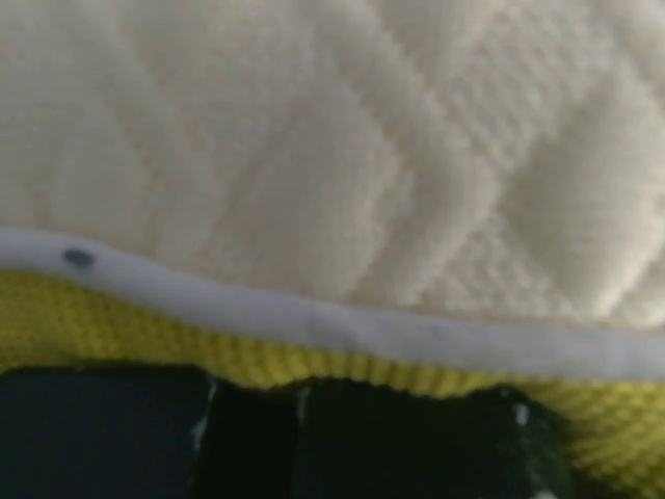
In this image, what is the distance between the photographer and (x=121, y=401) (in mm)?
32

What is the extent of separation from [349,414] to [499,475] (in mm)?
11

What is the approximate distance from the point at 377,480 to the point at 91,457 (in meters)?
0.021

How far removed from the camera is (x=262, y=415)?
34 millimetres

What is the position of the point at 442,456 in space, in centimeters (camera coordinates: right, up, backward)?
(0.8, -1.5, -2.9)

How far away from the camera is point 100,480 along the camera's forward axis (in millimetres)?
29

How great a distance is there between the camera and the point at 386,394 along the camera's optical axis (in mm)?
32

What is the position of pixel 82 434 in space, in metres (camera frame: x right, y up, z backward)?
(-0.019, -0.014, -0.031)

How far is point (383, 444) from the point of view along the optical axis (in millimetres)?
30

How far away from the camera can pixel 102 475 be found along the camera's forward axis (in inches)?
1.14

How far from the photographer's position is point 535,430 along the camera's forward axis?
0.031 metres

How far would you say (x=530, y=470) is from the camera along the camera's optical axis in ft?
0.095

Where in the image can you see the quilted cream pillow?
[343,156]
